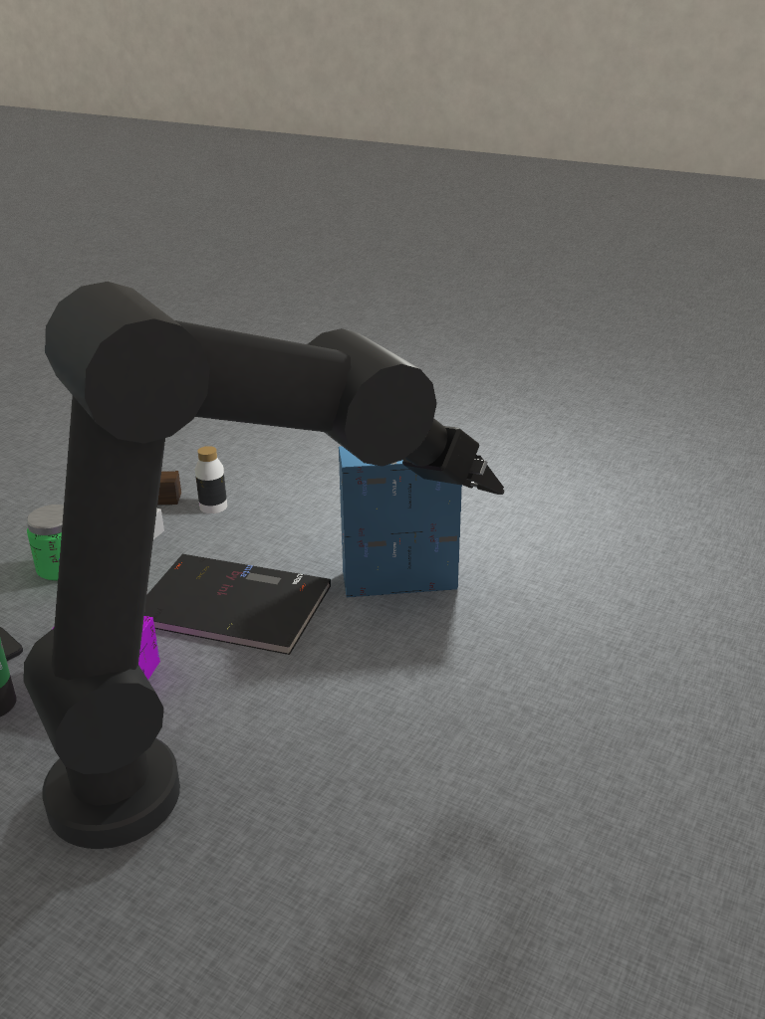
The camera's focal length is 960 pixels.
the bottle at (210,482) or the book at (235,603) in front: the book
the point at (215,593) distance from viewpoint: 4.5 ft
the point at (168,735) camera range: 3.7 ft
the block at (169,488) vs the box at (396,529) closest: the box
